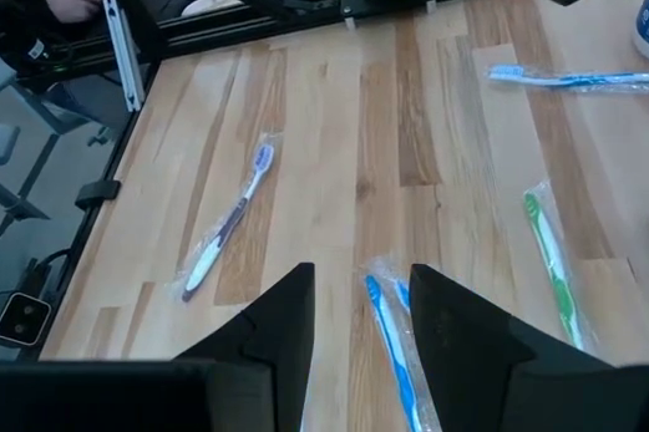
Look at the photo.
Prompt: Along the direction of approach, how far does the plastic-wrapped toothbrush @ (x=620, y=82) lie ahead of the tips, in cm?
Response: 31.2 centimetres

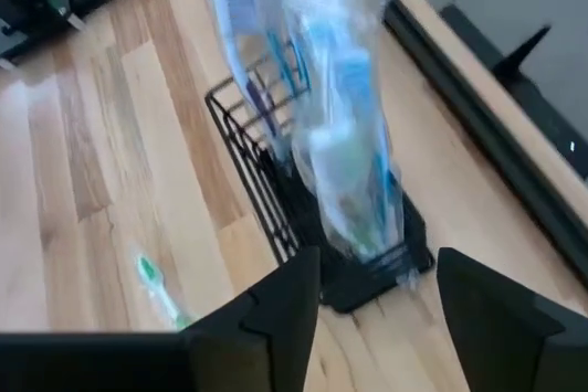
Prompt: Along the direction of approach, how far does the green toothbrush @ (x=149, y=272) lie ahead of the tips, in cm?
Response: 16.6 centimetres

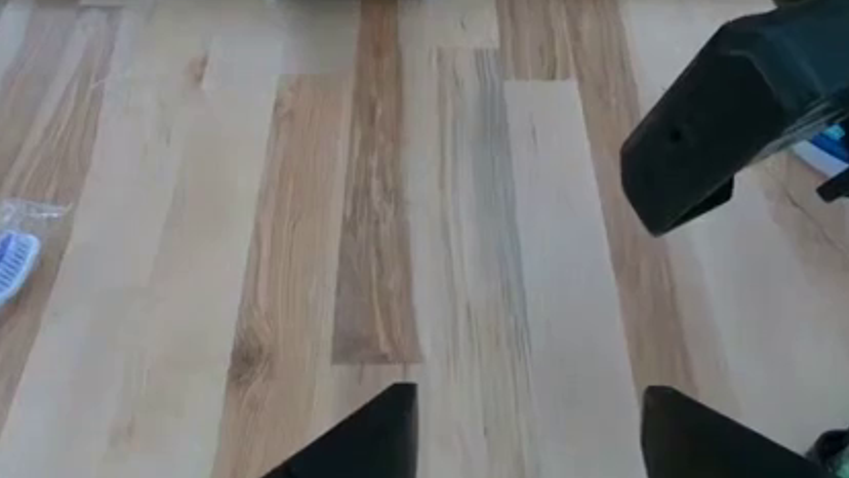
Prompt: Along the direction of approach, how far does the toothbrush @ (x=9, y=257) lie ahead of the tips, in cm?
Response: 18.4 centimetres

